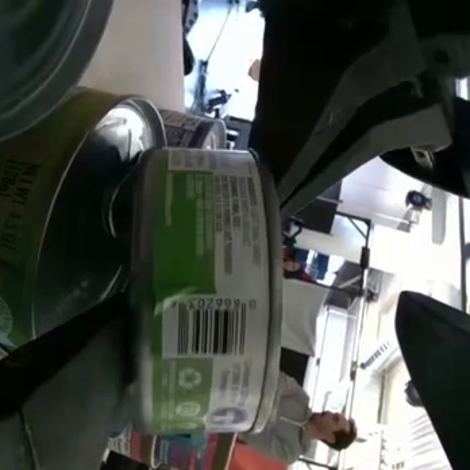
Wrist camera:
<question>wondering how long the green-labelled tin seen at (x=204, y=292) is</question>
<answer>It's about 6.8 centimeters long.</answer>
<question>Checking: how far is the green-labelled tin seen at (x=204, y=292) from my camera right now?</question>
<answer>Depth: 9.2 centimeters.</answer>
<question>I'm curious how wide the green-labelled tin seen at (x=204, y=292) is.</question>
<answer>Around 3.2 centimeters across.</answer>
